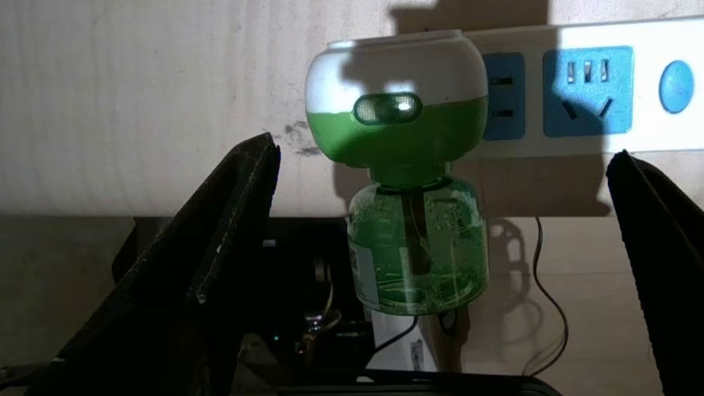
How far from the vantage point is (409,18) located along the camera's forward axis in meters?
0.246

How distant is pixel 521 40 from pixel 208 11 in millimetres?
161

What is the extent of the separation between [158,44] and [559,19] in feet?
0.675

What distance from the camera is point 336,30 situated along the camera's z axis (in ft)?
0.849

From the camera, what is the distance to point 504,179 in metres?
0.253

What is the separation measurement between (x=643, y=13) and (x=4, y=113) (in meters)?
0.341

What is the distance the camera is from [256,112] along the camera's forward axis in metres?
0.283

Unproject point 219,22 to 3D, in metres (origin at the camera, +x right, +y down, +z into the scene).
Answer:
(-0.068, -0.091, 0.272)

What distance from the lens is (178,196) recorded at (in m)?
0.309

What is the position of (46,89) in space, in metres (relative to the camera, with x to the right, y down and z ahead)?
(-0.170, -0.061, 0.303)

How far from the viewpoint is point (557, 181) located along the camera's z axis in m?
0.247

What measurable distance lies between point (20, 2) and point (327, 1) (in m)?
0.163

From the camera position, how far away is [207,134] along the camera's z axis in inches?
11.54

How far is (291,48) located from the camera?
26.8 cm

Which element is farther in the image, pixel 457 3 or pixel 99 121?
pixel 99 121

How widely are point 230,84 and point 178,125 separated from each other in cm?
4.0

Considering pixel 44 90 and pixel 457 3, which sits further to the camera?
pixel 44 90

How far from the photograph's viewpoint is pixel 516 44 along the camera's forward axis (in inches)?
8.09

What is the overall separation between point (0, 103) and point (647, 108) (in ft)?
1.096

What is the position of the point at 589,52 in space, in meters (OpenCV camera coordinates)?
(0.095, -0.058, 0.198)
